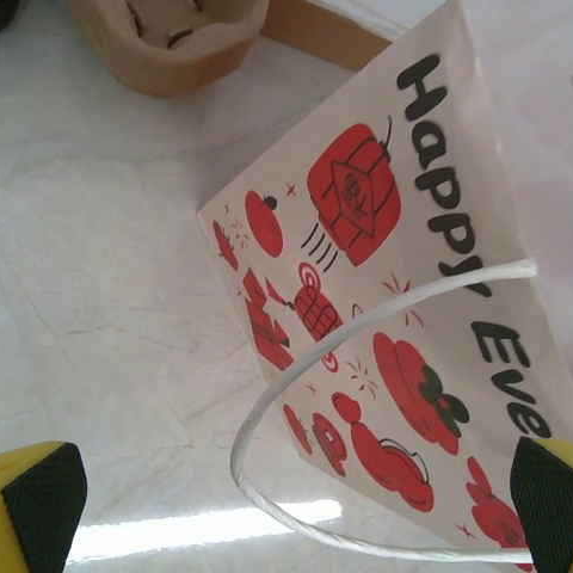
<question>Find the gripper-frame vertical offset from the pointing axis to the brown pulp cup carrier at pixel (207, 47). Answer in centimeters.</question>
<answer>Up 7.9 centimeters.</answer>
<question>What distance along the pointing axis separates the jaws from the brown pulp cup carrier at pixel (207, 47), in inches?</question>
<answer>9.2 inches.</answer>
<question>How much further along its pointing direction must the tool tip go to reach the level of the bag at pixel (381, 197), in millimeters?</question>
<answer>91 millimeters.</answer>
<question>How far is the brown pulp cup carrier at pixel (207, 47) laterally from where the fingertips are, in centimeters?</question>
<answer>Left 5.0 centimeters.</answer>
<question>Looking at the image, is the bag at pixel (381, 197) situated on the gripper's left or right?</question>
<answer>Right.</answer>
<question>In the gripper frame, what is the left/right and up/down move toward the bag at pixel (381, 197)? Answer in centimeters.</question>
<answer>Right 3.0 centimeters, then up 2.9 centimeters.</answer>
